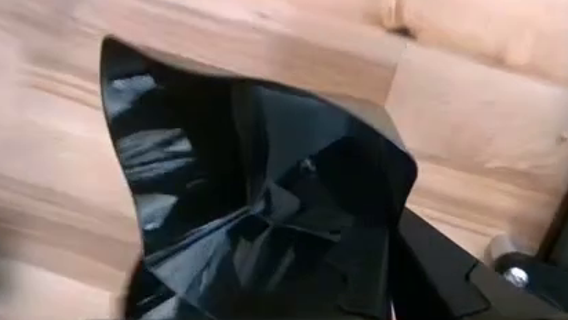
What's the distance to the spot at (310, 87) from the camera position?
8.1 in

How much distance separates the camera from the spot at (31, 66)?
9.3 in

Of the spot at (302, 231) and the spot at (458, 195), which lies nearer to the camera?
The spot at (302, 231)

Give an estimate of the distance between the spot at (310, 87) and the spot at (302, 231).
4.1 in

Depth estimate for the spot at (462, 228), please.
8.4 in

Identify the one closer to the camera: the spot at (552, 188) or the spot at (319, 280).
The spot at (319, 280)

